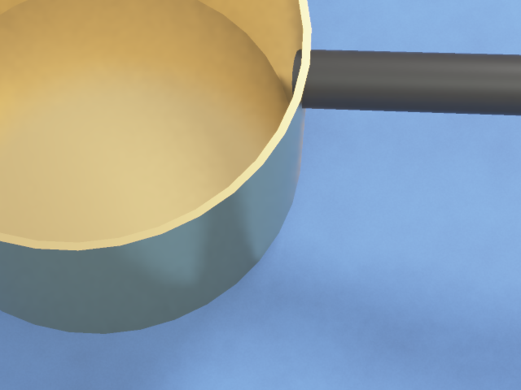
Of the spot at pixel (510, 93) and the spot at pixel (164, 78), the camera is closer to the spot at pixel (510, 93).
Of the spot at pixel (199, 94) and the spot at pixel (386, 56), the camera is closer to the spot at pixel (386, 56).
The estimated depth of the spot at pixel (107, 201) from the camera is 26.9 inches.
